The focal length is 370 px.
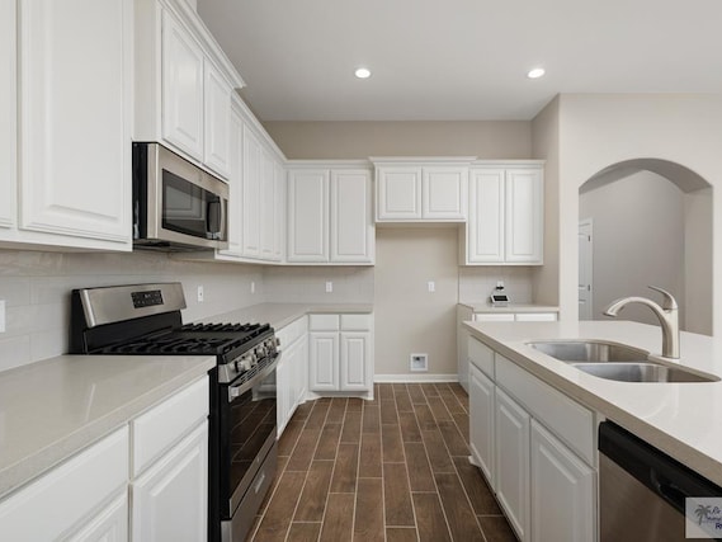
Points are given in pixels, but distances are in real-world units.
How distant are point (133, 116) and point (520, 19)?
2590mm

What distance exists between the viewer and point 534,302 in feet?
13.7

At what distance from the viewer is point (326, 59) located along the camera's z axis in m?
3.13

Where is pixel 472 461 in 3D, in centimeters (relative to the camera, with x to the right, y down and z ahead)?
(74, 127, 246)

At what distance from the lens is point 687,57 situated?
306cm

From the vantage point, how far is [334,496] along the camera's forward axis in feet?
7.06

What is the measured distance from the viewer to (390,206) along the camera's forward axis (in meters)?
3.95

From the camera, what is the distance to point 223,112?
2.22 m

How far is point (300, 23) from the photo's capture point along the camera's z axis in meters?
2.70

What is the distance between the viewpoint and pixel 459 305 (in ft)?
13.9

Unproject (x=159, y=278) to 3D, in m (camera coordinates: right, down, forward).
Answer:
(-1.19, 0.04, 2.26)

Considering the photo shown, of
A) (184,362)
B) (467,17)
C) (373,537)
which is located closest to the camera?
(184,362)

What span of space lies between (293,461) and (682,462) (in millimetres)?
2314

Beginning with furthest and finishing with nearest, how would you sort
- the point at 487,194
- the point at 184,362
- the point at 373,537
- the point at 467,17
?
the point at 487,194, the point at 467,17, the point at 373,537, the point at 184,362

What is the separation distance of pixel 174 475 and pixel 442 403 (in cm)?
286

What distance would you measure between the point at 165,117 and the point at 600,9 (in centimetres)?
287

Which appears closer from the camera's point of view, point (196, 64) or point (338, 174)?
point (196, 64)

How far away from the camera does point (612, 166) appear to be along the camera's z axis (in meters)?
3.74

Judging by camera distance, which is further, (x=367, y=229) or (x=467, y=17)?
(x=367, y=229)

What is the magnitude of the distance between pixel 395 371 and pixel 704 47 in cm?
409

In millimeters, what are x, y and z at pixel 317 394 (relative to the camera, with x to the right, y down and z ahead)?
(-436, 1257, 3835)

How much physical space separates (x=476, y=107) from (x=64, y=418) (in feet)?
13.9
